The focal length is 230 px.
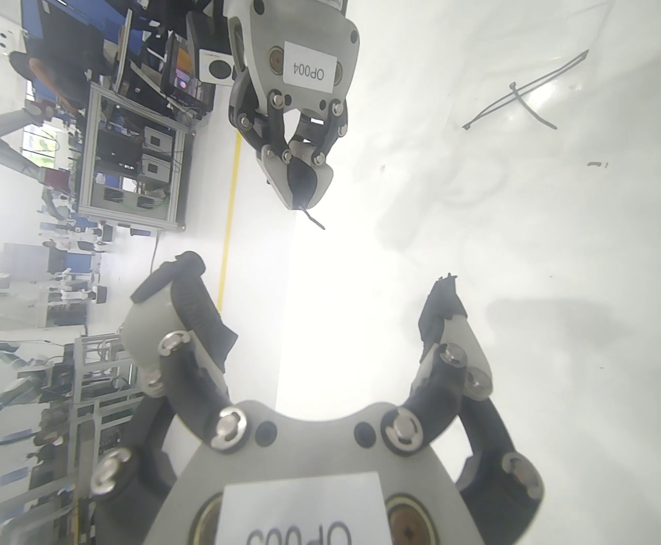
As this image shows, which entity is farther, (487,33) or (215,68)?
(487,33)

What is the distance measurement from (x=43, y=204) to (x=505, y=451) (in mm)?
5438

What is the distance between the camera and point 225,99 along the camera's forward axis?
7.436 ft

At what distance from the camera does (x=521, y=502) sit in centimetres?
6.0

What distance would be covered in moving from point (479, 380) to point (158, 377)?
0.112 metres

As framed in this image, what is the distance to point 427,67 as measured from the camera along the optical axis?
0.302m

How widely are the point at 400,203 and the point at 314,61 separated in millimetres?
217

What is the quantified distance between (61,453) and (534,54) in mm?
5043

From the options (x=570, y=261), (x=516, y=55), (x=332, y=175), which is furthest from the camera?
(x=516, y=55)

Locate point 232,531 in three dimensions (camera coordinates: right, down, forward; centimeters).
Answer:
(-1.7, 5.1, 4.5)

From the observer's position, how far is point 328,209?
1.334ft

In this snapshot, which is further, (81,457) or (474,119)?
(81,457)

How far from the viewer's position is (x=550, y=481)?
204mm

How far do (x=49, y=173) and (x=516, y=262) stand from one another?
3.696 metres

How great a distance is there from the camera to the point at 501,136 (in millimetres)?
245

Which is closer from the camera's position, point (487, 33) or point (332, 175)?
point (332, 175)

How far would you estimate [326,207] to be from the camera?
1.345ft

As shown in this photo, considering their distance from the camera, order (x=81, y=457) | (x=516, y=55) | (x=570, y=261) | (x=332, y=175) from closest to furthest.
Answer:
1. (x=332, y=175)
2. (x=570, y=261)
3. (x=516, y=55)
4. (x=81, y=457)

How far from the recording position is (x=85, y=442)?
2.625 metres

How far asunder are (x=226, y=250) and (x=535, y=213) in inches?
85.57

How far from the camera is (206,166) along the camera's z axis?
2.507 m

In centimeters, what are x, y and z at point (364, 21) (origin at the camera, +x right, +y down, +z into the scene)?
(7.6, -40.4, 37.4)

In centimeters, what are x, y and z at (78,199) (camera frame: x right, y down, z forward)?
(-235.6, -70.4, 226.8)
